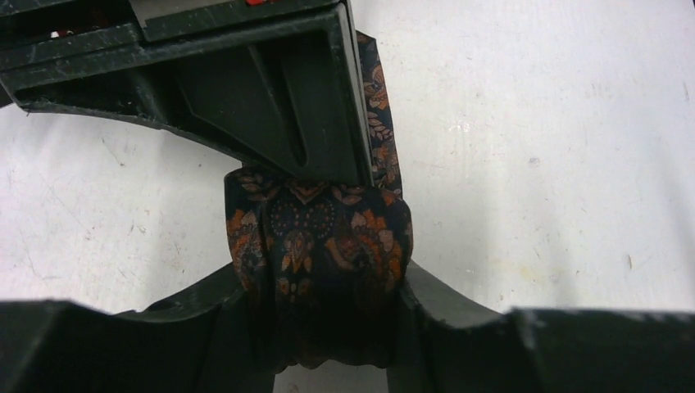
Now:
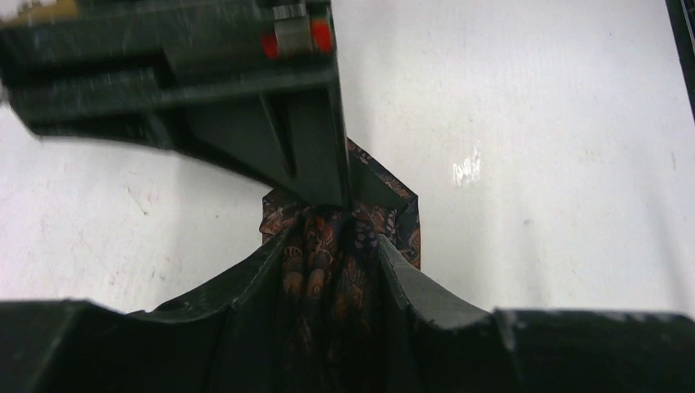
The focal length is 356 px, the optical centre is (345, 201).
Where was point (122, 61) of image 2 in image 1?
moved
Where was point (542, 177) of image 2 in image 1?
[547, 114]
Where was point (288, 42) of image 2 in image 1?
moved
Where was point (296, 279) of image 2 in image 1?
moved
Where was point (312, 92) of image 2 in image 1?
moved
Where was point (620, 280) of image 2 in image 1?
[632, 216]
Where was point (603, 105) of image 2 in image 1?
[610, 38]
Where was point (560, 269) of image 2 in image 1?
[570, 207]
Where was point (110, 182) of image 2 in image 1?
[82, 134]
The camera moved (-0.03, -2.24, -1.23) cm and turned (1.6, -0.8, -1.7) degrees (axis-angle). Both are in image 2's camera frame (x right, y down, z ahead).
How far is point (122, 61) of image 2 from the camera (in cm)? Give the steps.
Match in image 1: it moved, so can't triangulate
Depth by eye ≈ 9.4 cm
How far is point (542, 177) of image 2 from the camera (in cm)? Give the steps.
Match in image 1: (547, 114)
Lens distortion: small
Without the rotation = (547, 114) rotated by (-1.6, 0.8, 1.7) degrees = (555, 130)
Parallax in y = 130 - 177 = -47 px
Pixels from centre = 130 - 201 = -71 px
Depth = (focal length × move down - pixels from centre × move ahead) / parallax = (356 × (-2.24) - (-71) × (-1.23)) / (-47) = (-797.44 - 87.33) / (-47) = -884.77 / (-47) = 18.8 cm
